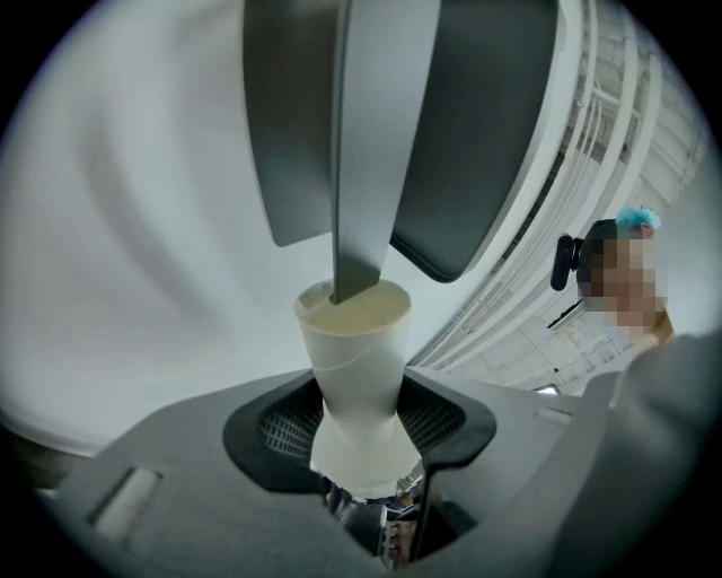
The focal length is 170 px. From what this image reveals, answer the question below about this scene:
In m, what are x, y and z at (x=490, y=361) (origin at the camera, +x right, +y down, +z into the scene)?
(2.114, 1.208, 2.308)

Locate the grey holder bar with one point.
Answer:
(368,147)

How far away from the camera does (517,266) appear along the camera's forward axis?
4.249ft

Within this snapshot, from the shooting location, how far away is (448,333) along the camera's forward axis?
2.340 meters

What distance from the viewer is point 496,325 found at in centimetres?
171.6

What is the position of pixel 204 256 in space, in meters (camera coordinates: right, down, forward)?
(-0.137, -0.028, 0.116)

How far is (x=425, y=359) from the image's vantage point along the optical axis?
10.371ft

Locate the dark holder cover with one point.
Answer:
[480, 134]

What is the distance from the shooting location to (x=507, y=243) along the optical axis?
1.119m

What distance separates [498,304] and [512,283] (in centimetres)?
31.3

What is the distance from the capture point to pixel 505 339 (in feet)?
6.354

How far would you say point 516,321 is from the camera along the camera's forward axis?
1402mm

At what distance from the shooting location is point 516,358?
1868 mm

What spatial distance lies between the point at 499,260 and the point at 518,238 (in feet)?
0.974
